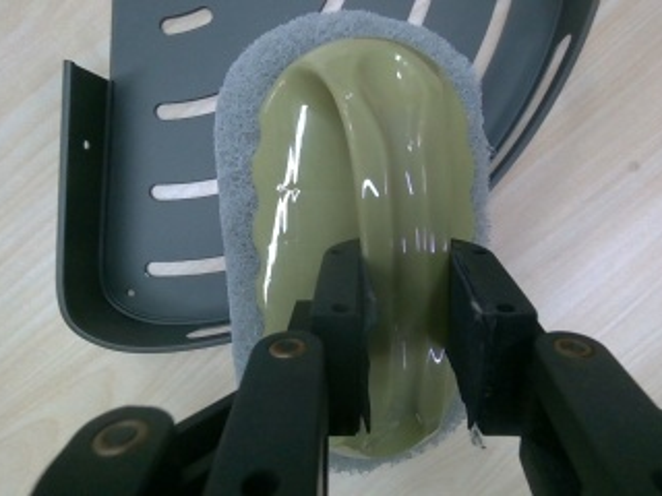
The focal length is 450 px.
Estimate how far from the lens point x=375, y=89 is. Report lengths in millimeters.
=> Around 97 mm.
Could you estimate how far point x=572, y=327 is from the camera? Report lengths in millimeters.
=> Around 252 mm.
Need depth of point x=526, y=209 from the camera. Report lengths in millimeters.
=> Around 241 mm.
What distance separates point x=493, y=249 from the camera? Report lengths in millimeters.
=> Around 244 mm.
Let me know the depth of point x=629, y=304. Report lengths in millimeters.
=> Around 250 mm.
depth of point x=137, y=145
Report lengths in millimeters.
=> Around 233 mm.
